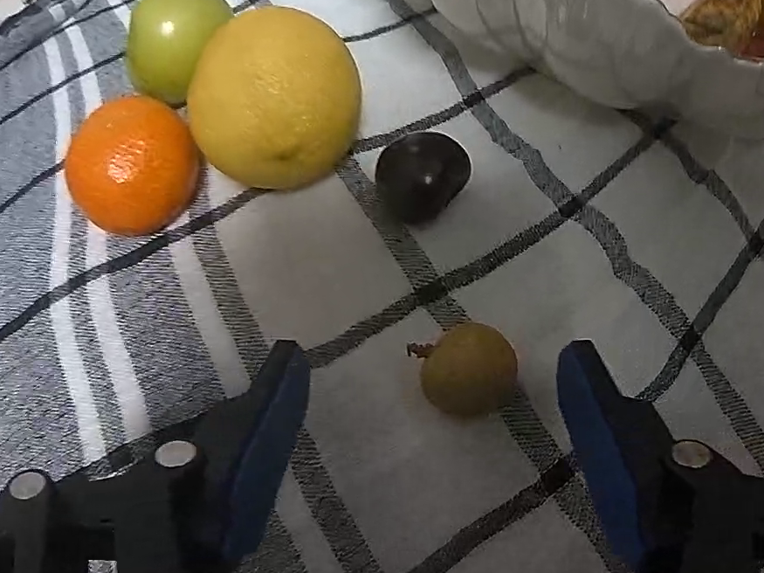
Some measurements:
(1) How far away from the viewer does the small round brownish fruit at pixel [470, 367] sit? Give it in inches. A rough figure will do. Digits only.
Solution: 5
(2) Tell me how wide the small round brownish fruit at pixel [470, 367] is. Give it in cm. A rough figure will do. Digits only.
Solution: 2
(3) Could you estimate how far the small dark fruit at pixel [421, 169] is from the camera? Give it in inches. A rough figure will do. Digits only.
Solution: 6
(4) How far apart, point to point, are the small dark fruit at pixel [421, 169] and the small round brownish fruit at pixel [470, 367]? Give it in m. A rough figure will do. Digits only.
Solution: 0.06
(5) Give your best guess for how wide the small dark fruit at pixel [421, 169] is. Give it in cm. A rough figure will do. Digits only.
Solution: 3
